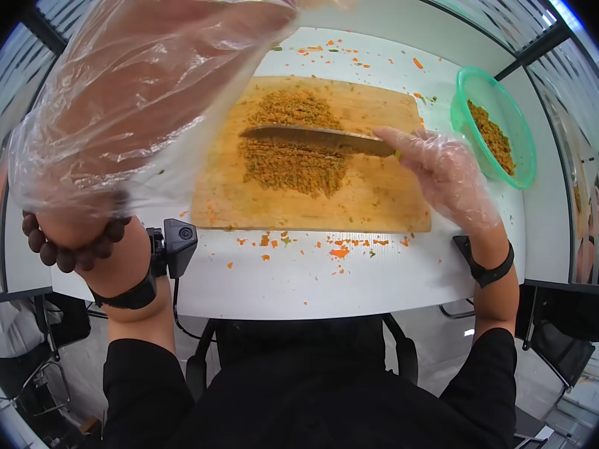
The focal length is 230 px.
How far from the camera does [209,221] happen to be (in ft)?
0.85

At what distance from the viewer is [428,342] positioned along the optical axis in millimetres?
1058

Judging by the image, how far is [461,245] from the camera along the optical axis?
286 mm

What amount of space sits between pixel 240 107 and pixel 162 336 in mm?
293

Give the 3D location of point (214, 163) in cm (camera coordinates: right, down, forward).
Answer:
(-10.5, -7.8, 26.7)

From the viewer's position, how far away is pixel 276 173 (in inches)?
10.48

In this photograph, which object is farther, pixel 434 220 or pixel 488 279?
pixel 434 220

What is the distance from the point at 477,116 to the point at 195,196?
524 millimetres

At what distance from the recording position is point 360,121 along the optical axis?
0.28 metres

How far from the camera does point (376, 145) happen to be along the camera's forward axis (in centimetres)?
24.2

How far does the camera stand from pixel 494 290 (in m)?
0.23

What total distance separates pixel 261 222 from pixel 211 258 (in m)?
0.08

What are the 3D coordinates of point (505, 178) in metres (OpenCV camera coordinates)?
(0.307, -0.074, 0.236)

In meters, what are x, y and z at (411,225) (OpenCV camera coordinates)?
(0.148, 0.000, 0.278)

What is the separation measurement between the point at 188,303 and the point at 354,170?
27.7cm

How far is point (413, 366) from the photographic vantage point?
38.4 cm

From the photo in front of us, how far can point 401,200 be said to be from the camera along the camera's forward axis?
0.923ft

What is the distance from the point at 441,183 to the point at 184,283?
0.33 m

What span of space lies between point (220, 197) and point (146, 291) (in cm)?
14.4
